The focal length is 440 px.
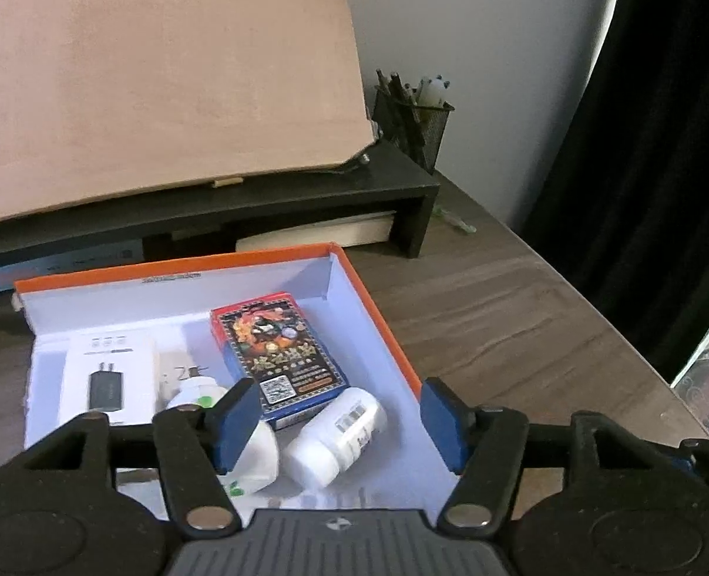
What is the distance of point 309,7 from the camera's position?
1.013 ft

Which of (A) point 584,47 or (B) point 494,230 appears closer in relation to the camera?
(B) point 494,230

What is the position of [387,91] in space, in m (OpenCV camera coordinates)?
(0.038, -0.220, 0.458)

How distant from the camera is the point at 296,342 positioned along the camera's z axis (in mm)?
268

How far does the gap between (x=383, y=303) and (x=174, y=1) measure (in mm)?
289

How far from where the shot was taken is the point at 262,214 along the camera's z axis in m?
0.290

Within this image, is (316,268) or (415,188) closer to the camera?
(316,268)

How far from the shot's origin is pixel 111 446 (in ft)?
0.263

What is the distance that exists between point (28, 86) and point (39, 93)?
1.2 centimetres

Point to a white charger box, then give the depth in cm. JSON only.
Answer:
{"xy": [110, 377], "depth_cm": 21.3}

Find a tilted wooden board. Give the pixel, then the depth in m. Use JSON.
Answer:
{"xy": [131, 68], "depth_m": 0.252}

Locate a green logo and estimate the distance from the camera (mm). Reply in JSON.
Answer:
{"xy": [257, 456], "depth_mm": 185}

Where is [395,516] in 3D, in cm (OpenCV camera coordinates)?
(0.7, 3.6, 6.2)

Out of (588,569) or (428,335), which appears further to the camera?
(428,335)

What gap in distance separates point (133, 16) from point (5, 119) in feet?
0.388

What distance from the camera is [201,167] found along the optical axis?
10.86 inches

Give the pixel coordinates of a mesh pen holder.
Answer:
(416, 124)

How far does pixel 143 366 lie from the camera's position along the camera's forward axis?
0.223m

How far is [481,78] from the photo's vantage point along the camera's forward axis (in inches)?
22.61

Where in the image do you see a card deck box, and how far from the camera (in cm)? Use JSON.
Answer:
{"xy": [278, 350], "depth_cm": 26.0}

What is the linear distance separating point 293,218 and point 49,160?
189 mm

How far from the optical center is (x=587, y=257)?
69.6 centimetres

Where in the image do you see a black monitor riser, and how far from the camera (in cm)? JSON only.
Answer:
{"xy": [225, 212], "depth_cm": 27.3}
